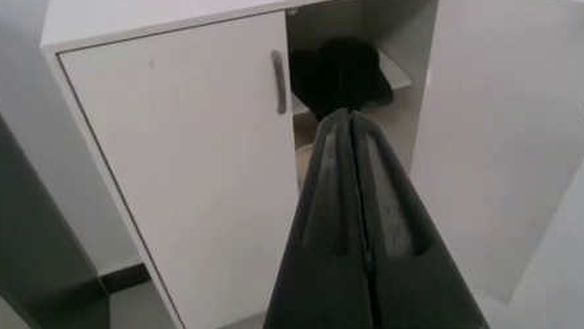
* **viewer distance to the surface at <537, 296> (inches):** 45
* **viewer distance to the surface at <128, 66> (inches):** 21
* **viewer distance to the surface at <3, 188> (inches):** 30
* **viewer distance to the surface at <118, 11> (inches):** 21
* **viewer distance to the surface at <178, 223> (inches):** 29
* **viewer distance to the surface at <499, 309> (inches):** 44
